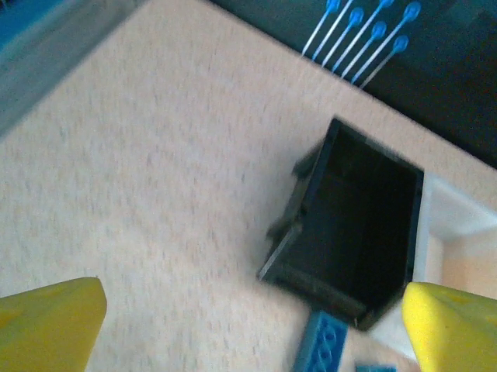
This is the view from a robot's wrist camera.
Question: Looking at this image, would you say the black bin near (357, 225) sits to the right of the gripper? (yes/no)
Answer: yes

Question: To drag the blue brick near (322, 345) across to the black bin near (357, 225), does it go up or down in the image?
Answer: up

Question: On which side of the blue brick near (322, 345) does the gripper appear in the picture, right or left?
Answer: left

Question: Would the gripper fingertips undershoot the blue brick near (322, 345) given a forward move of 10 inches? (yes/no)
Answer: no

